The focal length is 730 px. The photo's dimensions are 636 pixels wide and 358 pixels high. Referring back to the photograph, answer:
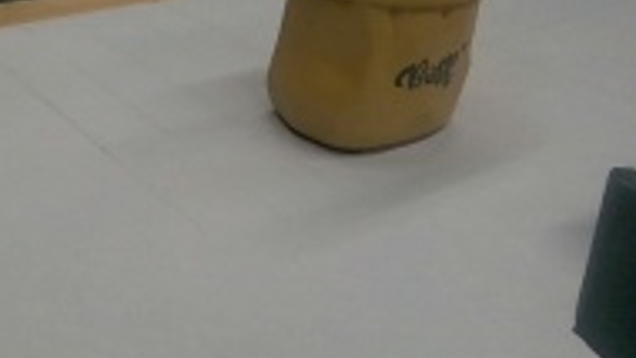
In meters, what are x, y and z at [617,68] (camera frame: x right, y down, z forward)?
(0.158, -0.058, 0.422)

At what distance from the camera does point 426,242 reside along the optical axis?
253mm

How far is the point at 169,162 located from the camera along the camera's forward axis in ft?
0.92

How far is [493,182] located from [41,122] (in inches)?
7.29

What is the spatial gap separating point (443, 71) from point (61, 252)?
0.17 m

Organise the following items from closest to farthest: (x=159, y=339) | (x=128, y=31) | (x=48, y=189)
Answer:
(x=159, y=339)
(x=48, y=189)
(x=128, y=31)

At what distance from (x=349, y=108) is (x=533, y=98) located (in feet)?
0.41

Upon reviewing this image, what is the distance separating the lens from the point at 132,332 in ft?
0.64

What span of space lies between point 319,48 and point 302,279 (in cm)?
10.2

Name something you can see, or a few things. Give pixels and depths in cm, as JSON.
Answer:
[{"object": "cup", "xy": [379, 35], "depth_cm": 27.9}]

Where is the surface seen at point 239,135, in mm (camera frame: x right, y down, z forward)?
(-34, -18, 306)

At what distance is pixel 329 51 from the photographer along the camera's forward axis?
286 millimetres

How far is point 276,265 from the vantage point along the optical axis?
0.23m

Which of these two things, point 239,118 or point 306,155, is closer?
point 306,155

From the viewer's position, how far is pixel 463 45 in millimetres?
305

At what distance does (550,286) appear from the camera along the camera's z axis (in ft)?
0.79

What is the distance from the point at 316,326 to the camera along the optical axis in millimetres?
208

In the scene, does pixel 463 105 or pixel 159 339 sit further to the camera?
pixel 463 105
